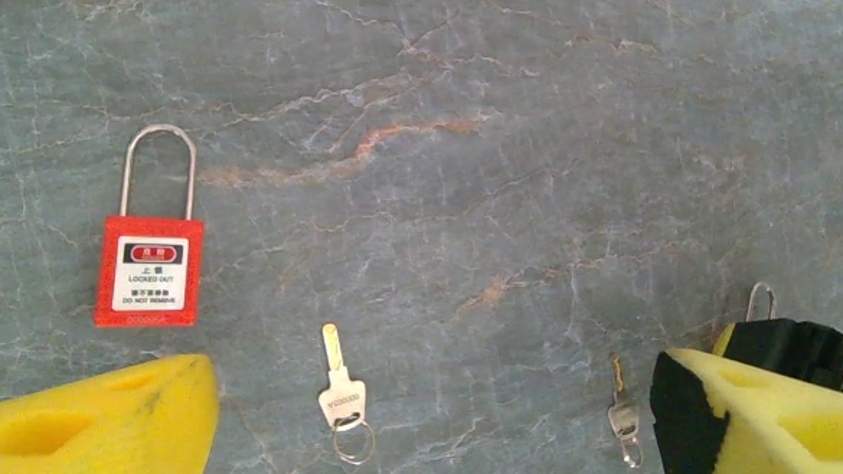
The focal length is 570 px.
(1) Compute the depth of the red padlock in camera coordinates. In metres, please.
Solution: 0.237 m.
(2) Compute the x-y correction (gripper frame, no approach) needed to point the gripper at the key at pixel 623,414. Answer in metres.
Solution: Right by 0.125 m, then down by 0.230 m.
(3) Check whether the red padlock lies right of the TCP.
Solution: No.
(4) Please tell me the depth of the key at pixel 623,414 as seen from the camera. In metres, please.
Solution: 0.366 m.
